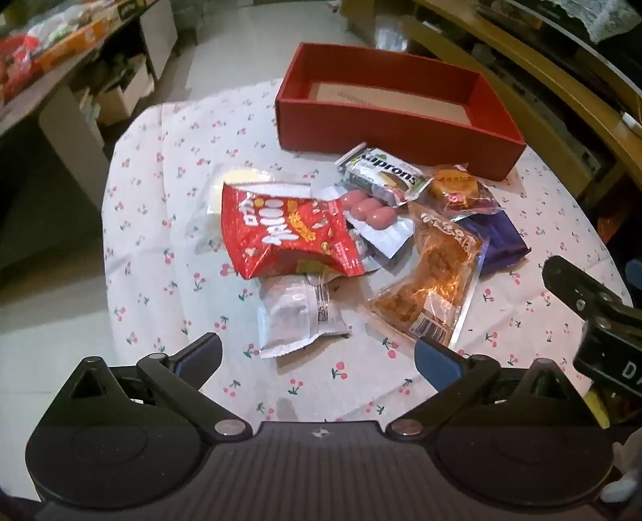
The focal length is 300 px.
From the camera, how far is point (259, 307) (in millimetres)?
217

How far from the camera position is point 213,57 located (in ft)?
3.497

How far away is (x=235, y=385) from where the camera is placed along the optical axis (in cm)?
21.9

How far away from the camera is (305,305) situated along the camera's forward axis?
0.221 metres

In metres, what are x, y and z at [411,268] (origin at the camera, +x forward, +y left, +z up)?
(0.265, -0.081, 0.005)

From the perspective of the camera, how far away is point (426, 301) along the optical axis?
8.99 inches

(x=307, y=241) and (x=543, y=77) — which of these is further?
(x=543, y=77)

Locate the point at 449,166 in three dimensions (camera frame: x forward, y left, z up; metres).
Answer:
(0.307, -0.146, 0.123)

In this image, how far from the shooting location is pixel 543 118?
0.358 meters

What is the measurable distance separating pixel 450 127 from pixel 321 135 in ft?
0.454

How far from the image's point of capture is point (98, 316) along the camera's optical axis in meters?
0.544

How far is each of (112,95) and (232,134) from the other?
54.7cm

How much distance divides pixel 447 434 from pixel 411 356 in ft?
0.605

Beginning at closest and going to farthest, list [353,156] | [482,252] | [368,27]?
[482,252] → [353,156] → [368,27]

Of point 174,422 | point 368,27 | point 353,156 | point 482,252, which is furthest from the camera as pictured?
point 368,27

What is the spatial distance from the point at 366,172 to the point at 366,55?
0.239 m

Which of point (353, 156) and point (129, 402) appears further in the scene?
point (353, 156)

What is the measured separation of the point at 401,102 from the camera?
39.1 centimetres

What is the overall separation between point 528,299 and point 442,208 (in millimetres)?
136

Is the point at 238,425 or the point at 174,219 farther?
the point at 174,219

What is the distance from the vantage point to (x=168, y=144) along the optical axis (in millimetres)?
323

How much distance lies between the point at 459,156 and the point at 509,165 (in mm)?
69

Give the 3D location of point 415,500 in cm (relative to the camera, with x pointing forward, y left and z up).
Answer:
(3.9, -1.6, -4.0)
